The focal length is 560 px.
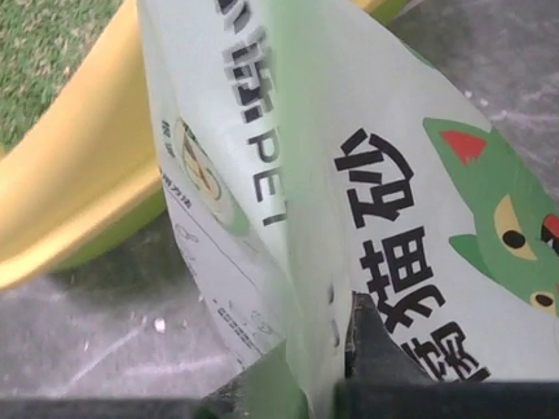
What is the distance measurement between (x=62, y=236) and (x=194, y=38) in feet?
0.610

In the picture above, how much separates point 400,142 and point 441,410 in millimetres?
143

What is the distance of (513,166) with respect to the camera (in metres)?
0.195

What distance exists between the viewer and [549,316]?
183 mm

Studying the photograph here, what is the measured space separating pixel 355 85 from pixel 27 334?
0.283 meters

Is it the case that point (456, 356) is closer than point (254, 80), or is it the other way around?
point (254, 80)

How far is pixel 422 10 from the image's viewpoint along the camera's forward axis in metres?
0.346

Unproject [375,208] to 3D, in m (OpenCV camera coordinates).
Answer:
(0.029, 0.000, 0.163)

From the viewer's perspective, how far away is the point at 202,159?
11.9 centimetres

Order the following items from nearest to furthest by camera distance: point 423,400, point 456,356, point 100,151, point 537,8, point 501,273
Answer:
point 423,400 → point 456,356 → point 501,273 → point 100,151 → point 537,8

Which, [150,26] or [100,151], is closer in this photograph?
[150,26]

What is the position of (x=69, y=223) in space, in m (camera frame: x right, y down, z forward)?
(-0.094, 0.007, 0.273)

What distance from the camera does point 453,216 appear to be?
17.7 cm

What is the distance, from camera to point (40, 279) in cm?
36.6

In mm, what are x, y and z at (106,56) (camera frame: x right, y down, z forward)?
(-67, -60, 238)

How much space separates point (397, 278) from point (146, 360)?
0.216 metres

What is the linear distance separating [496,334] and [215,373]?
193 millimetres

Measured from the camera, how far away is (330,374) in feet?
0.299

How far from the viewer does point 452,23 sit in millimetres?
339

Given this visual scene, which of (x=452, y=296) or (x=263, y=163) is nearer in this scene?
(x=263, y=163)

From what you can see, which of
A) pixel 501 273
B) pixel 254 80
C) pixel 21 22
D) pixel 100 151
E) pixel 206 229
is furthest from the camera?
pixel 21 22

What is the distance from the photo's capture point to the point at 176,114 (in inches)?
4.79

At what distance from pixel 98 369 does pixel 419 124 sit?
255 mm
